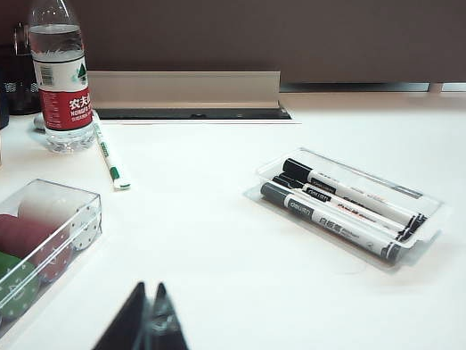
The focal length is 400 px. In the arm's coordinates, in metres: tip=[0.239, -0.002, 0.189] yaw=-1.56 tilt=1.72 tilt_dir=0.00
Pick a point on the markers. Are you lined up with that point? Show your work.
Markers: at (339, 205)
Going straight down, the gripper lands: below the image
Offset right in the image ≈ 0.152 m
Offset up in the image ≈ 0.273 m
Image right, in the arm's axes = (cos(yaw), sin(yaw)) = (cos(-1.56), sin(-1.56)) = (0.011, -1.000)
Image up, in the arm's axes = (-sin(yaw), cos(yaw)) = (1.000, 0.011)
Move = offset right × image right + offset up × image up = 0.152 × (0.011, -1.000) + 0.273 × (1.000, 0.011) = (0.275, -0.149) m
Goal = tip + move = (0.239, -0.002) + (0.275, -0.149) = (0.514, -0.151) m
Length of the move = √(0.275² + (-0.149)²) = 0.313 m
Lined up (within 0.02 m)? 0.313 ≥ 0.02, so no
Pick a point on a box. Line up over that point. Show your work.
Box: at (429, 217)
Going straight down, the gripper lands: below the image
Offset right in the image ≈ 0.221 m
Offset up in the image ≈ 0.240 m
Image right, in the arm's axes = (cos(yaw), sin(yaw)) = (cos(-1.56), sin(-1.56)) = (0.011, -1.000)
Image up, in the arm's axes = (-sin(yaw), cos(yaw)) = (1.000, 0.011)
Move = offset right × image right + offset up × image up = 0.221 × (0.011, -1.000) + 0.240 × (1.000, 0.011) = (0.242, -0.218) m
Goal = tip + move = (0.239, -0.002) + (0.242, -0.218) = (0.481, -0.220) m
Length of the move = √(0.242² + (-0.218)²) = 0.326 m
Lined up before moving (within 0.02 m)? 0.326 ≥ 0.02, so no
